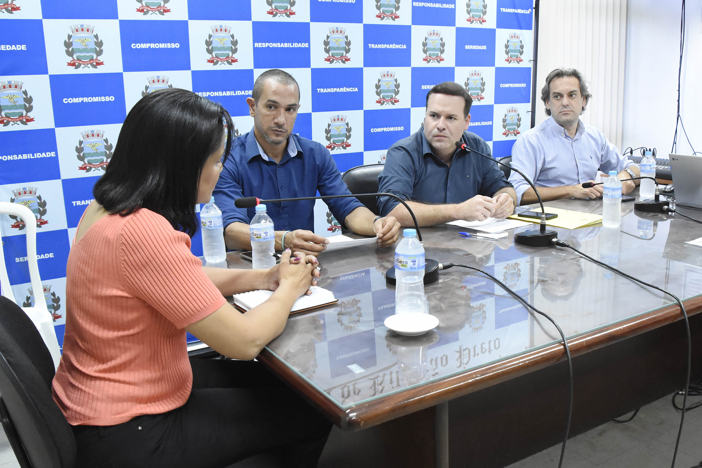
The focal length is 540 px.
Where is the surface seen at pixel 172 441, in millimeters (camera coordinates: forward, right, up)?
(1032, -343, -399)

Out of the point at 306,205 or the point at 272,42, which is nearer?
the point at 306,205

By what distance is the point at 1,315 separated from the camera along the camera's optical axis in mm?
1033

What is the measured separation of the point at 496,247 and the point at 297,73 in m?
1.90

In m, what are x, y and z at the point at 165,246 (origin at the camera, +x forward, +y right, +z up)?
(1.00, -0.35, -0.02)

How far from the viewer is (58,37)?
2.58 metres

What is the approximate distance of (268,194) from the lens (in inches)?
90.4

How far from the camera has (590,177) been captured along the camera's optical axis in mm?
3000

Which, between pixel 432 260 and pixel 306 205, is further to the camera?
pixel 306 205

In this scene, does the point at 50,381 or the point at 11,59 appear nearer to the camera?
the point at 50,381

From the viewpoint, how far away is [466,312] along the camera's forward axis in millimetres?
1170

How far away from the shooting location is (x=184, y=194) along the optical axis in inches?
44.5

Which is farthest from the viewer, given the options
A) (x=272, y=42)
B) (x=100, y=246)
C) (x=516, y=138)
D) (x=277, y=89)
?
(x=516, y=138)

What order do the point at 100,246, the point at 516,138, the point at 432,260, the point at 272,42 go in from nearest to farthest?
the point at 100,246 < the point at 432,260 < the point at 272,42 < the point at 516,138

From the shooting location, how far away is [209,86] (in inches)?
116

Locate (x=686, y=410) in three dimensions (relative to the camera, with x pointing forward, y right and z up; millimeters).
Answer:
(2109, 1316, -691)

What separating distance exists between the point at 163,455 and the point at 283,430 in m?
0.25

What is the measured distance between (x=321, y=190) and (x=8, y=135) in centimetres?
150

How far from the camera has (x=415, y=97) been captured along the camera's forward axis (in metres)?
3.59

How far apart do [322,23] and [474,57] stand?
1185 mm

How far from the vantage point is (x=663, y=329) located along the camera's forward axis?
181 cm

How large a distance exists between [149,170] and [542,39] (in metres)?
3.78

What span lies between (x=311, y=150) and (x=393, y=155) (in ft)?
1.24
